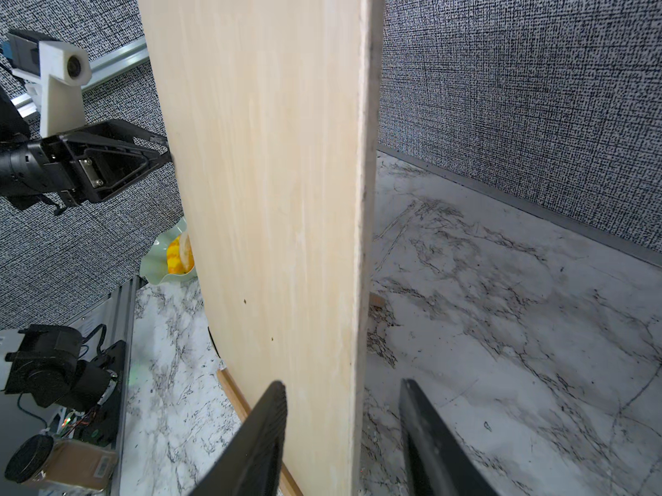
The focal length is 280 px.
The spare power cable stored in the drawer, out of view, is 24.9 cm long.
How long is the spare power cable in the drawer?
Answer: The spare power cable is 24.9 cm long.
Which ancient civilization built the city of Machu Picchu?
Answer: Machu Picchu was built by the Inca civilization.
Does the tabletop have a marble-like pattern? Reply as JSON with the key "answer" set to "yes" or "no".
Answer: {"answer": "yes"}
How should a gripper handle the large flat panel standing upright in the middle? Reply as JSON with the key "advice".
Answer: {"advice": "Pinch it firmly across its thin edge and move it slowly so it doesn't tip over."}
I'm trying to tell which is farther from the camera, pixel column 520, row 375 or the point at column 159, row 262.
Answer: the point at column 159, row 262
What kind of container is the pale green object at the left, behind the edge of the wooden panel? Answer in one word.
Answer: Bowl
